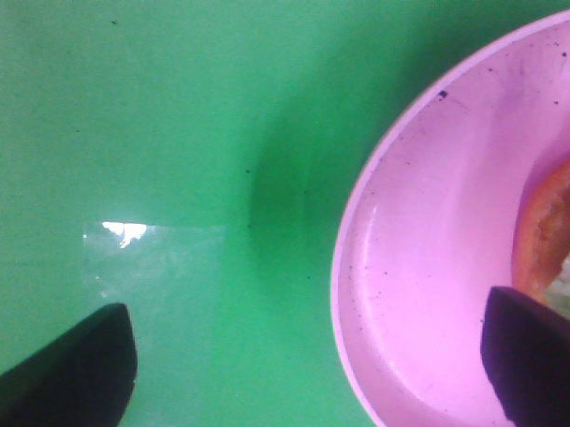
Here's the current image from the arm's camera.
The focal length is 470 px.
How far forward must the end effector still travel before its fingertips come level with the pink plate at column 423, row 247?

Approx. 7.7 cm.

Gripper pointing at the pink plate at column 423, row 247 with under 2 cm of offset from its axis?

No.

